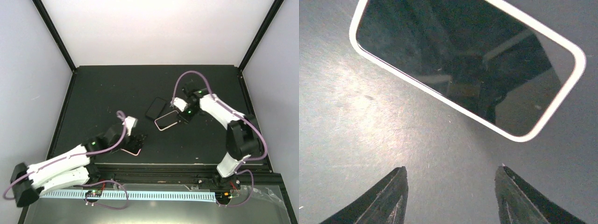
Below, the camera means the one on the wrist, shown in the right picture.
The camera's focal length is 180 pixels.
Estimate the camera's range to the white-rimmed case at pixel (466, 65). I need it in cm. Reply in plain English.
The range from the camera to the white-rimmed case at pixel (466, 65) is 12.9 centimeters.

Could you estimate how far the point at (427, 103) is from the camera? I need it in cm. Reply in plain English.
The camera's distance to the point at (427, 103) comes out to 14.3 centimeters.

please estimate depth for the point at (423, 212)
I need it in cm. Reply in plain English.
Along the camera's viewing axis, the point at (423, 212) is 16.9 centimeters out.

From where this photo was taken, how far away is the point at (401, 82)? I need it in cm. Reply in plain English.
The point at (401, 82) lies at roughly 14.1 centimeters from the camera.

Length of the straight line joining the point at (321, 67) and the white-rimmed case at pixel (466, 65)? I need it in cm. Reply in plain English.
Straight-line distance, the point at (321, 67) to the white-rimmed case at pixel (466, 65): 11.4 centimeters.

